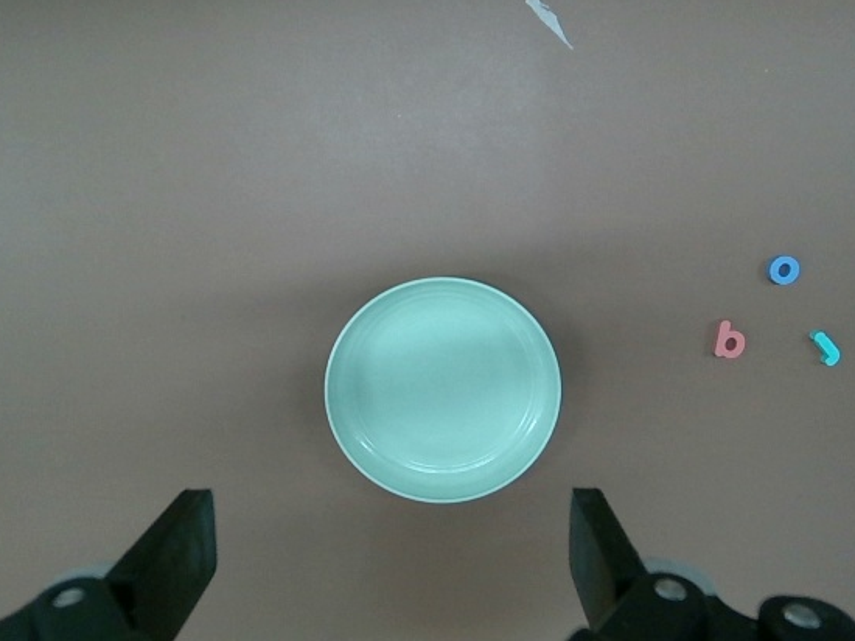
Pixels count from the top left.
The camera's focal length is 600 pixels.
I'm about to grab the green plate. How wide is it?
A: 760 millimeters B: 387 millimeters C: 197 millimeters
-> C: 197 millimeters
